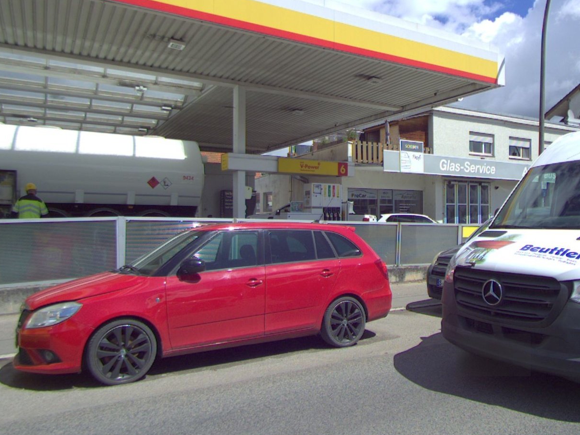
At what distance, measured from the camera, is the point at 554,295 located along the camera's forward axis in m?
3.86

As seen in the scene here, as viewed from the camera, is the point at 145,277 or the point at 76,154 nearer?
the point at 145,277

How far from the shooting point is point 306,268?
5406mm

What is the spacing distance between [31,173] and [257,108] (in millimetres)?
7928

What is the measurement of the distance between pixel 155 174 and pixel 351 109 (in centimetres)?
761

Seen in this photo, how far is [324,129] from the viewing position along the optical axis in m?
20.9

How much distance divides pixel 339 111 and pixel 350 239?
12.8 m

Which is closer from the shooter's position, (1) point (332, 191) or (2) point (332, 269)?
(2) point (332, 269)

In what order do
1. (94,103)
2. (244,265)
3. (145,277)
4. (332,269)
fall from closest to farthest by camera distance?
(145,277) < (244,265) < (332,269) < (94,103)

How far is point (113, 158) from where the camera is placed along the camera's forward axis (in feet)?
44.4

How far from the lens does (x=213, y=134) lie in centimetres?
2354

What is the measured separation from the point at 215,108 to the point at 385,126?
31.2 ft

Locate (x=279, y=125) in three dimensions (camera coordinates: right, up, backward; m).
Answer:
(-0.41, 3.97, -20.96)

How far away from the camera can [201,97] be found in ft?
53.1

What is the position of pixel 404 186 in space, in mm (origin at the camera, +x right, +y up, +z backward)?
(6104, 1573, -24596)

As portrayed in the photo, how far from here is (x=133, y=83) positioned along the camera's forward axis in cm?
1454

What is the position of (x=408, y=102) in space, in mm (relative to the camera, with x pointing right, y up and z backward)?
(4081, 3826, -15881)

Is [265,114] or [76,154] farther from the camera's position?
[265,114]

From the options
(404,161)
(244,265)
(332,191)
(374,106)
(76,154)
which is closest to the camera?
(244,265)

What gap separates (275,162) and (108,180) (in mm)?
4637

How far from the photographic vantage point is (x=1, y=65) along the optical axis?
1322 cm

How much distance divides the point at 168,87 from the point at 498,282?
13.0m

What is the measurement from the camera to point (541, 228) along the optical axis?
4.56 meters
